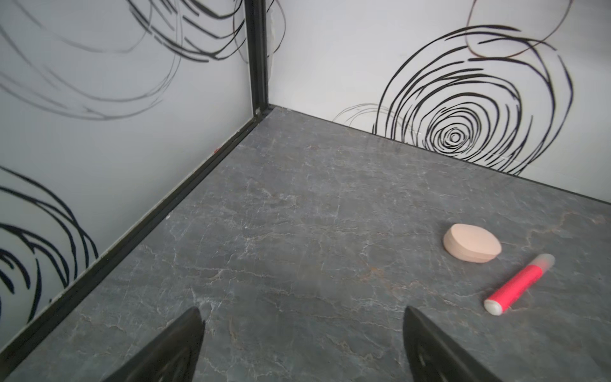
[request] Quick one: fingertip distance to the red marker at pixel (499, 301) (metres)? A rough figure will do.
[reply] approximately 0.25 metres
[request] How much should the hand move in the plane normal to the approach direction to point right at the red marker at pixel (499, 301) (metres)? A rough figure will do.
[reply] right by 0.21 metres, down by 0.11 metres
